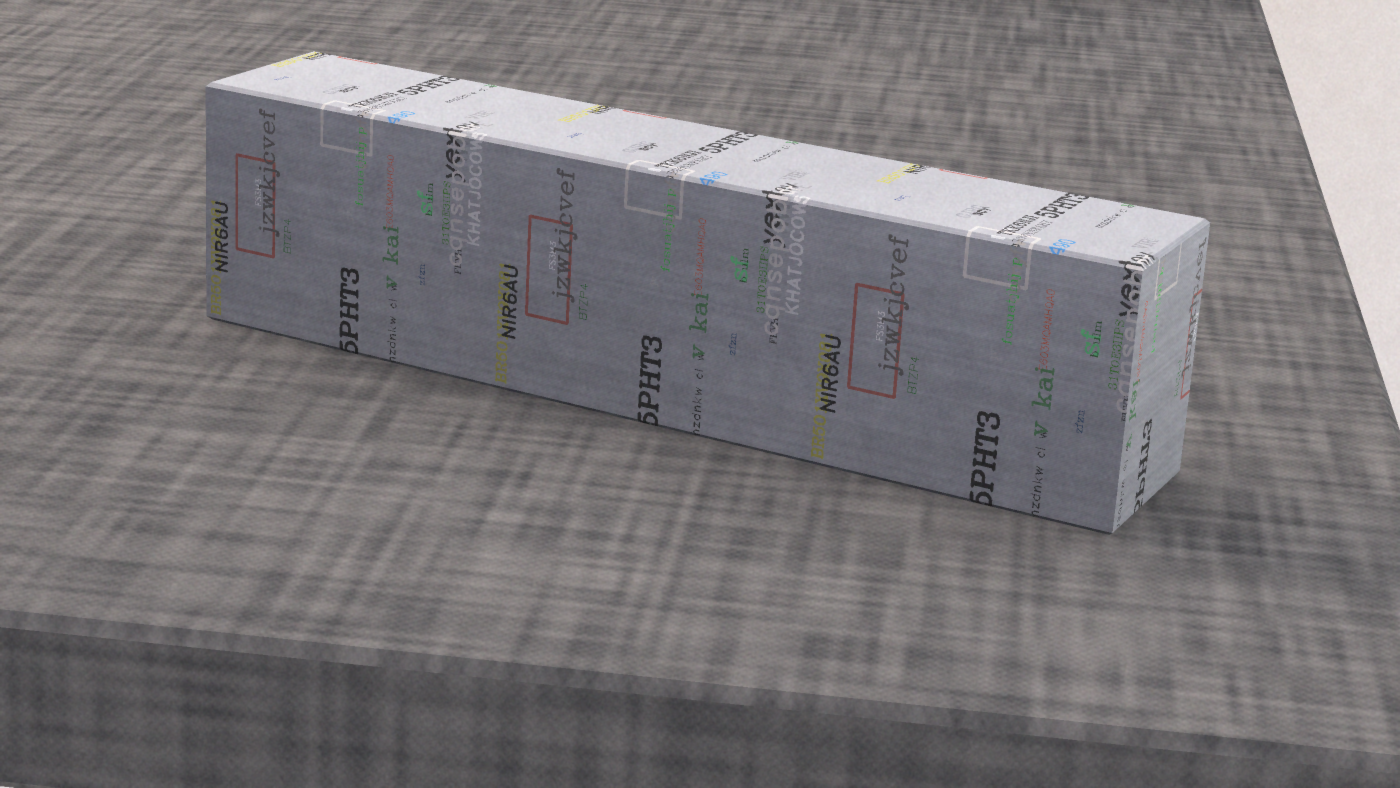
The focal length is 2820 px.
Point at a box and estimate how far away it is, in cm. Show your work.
Pixel: (712, 281)
Endpoints: (206, 198), (1190, 382)
Apparent size = √((1190 − 206)² + (382 − 198)²) = 1001 px
Actual size ≈ 19.2 cm
Distance = focal length × actual size ÷ apparent size = 2820 × 19.2 ÷ 1001 = 54.1 cm
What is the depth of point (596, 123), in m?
0.527
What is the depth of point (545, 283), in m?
0.516
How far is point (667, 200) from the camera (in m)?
0.499
